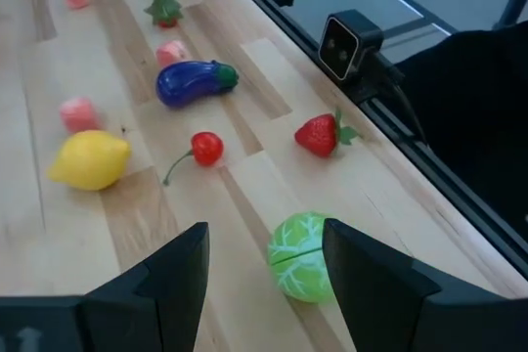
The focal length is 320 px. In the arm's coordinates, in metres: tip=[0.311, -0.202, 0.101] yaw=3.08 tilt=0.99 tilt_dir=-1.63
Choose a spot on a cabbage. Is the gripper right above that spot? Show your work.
Cabbage: at (301, 269)
Spot straight below the gripper: (254, 314)
Gap right in the picture: about 0.025 m
Gap up in the picture: about 0.015 m
Picture right, in the arm's axes = (cos(yaw), sin(yaw)) = (cos(3.08), sin(3.08)) = (-0.998, 0.062)
Picture up, in the arm's axes = (-sin(yaw), cos(yaw)) = (-0.062, -0.998)
Move = gap right * picture right + gap up * picture up = 0.025 * (-0.998, 0.062) + 0.015 * (-0.062, -0.998) = (-0.026, -0.013) m
New position = tip + move = (0.311, -0.202) + (-0.026, -0.013) = (0.285, -0.215) m
Distance to move = sqrt((-0.026)^2 + (-0.013)^2) = 0.029 m
Lined up (within 0.02 m)? 0.029 >= 0.02, so no
